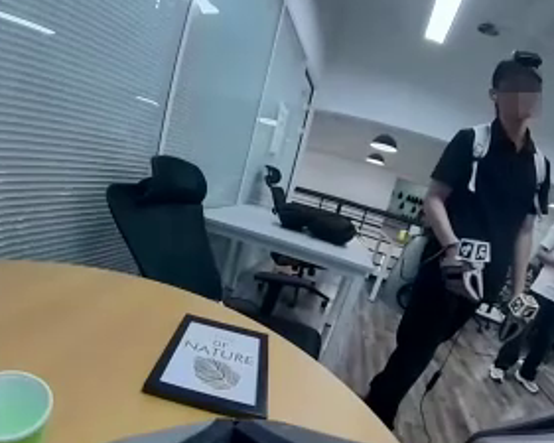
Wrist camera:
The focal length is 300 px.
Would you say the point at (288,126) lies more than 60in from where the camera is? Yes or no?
yes
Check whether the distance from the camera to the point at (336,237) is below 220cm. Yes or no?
yes
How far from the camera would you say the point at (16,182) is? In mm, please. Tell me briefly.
The point at (16,182) is at a depth of 625mm.
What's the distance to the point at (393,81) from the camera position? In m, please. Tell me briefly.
Along the camera's viewing axis, the point at (393,81) is 3.933m out.
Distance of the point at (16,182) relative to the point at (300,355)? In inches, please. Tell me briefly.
The point at (16,182) lies at a distance from the point at (300,355) of about 32.6in.
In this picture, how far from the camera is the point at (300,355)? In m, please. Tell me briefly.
The estimated depth of the point at (300,355) from the camera is 0.473m.
